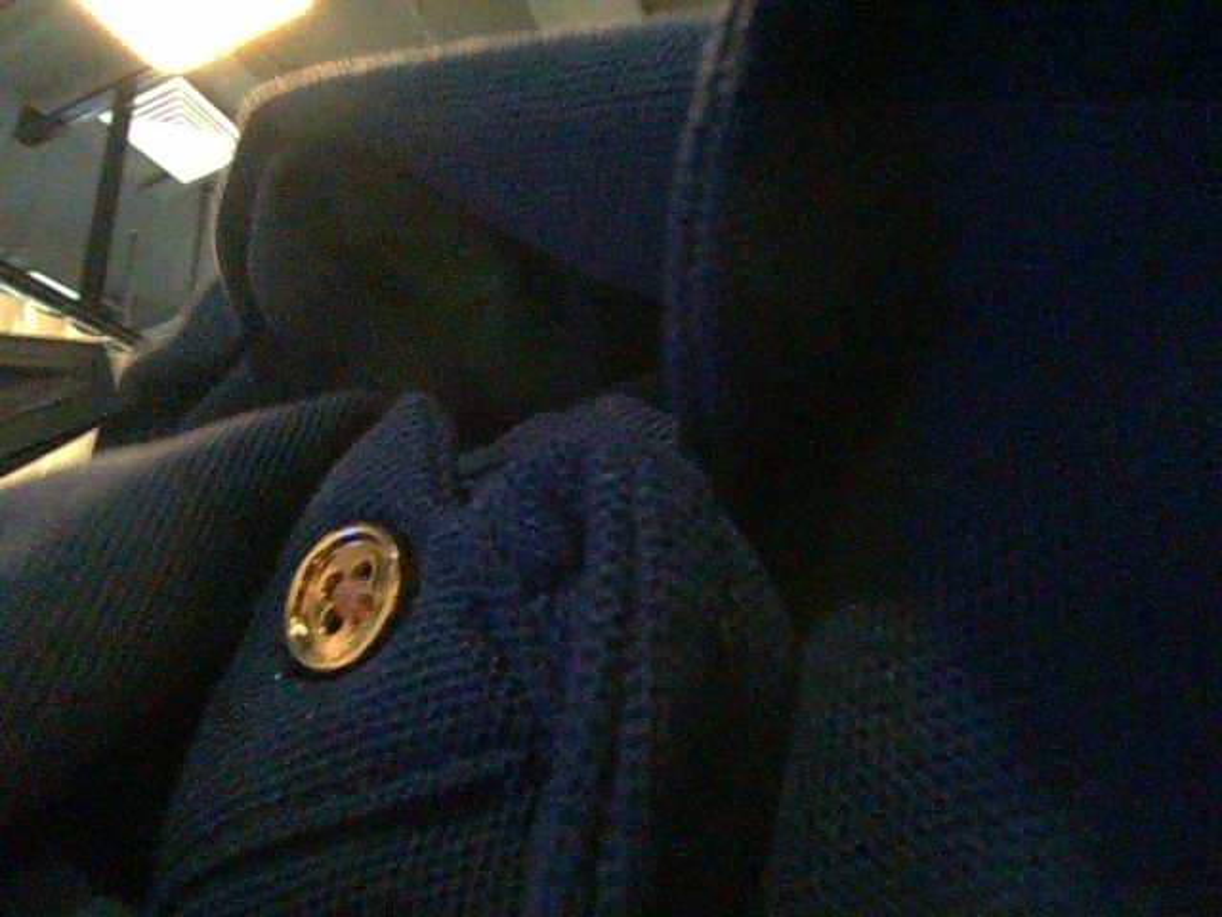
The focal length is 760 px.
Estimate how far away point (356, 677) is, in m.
0.062
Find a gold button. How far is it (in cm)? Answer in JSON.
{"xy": [346, 598], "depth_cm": 6.5}
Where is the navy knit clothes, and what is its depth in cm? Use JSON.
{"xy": [631, 633], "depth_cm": 5.8}
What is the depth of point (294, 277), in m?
0.088
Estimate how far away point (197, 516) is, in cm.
6.9
